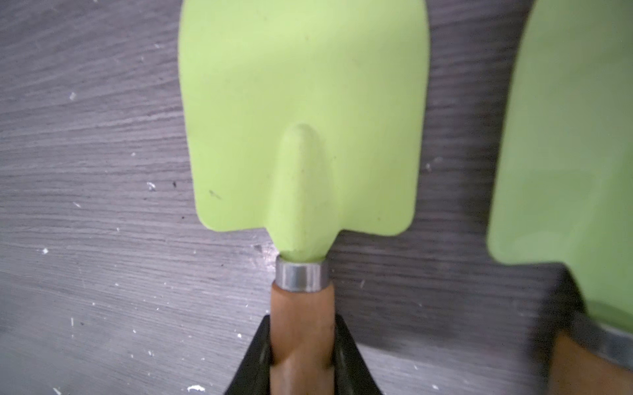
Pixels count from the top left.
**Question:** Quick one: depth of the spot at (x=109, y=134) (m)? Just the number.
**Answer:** 0.101

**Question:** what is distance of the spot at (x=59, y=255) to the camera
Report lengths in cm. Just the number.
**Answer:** 14.6

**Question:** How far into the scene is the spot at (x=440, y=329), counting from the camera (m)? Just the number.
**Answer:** 0.081

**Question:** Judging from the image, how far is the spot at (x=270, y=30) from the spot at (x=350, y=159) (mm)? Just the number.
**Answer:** 42

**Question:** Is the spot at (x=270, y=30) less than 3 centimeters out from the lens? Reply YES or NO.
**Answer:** NO

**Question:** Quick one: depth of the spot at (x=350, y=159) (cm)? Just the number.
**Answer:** 6.9

